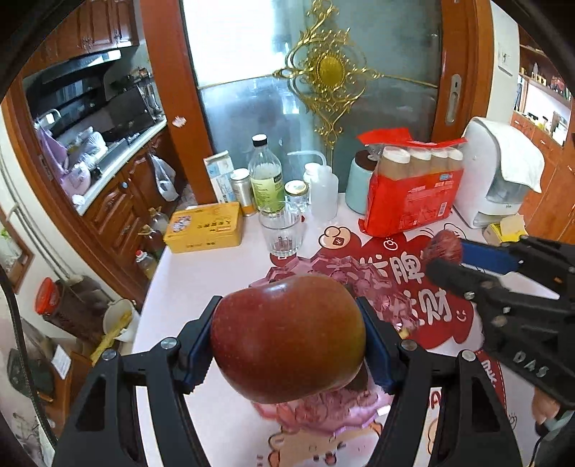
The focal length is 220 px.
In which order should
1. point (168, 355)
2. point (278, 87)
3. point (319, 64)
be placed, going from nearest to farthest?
1. point (168, 355)
2. point (319, 64)
3. point (278, 87)

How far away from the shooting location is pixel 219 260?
0.470 metres

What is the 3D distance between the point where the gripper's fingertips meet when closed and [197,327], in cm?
6.0

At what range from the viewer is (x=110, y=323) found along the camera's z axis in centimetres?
97.1

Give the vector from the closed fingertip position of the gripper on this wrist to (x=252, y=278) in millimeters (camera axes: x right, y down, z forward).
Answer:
(-66, 35, 303)

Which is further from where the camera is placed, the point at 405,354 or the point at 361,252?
the point at 361,252

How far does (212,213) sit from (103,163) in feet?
3.643

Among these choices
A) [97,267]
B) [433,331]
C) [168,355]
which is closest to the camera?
[168,355]

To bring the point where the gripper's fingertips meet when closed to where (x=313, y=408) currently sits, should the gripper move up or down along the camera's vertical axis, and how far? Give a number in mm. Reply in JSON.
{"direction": "down", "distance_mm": 186}

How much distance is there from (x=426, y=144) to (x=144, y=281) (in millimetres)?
1586

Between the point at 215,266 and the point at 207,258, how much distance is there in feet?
0.116

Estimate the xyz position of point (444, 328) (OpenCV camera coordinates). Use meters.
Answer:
(0.296, 0.159, 0.313)

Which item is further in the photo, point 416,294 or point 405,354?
point 416,294

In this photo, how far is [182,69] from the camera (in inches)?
12.98

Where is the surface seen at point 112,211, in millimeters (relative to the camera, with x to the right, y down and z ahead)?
(-1035, -192, 1008)

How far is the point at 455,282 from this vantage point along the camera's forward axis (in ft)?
0.326

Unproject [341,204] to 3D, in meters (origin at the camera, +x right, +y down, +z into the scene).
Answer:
(0.144, -0.101, 0.558)

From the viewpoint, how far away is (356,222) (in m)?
0.510

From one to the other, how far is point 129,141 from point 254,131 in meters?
1.462

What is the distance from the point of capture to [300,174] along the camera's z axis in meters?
0.572

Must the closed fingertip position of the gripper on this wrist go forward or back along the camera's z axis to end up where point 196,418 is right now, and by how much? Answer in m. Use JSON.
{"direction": "forward", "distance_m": 0.123}

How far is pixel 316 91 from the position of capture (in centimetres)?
41.8

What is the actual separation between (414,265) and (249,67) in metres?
0.568

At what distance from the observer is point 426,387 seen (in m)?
0.048

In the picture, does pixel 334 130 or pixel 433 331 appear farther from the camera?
pixel 334 130

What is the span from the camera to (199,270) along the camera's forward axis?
457 mm

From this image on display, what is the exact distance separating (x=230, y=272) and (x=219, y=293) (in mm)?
53
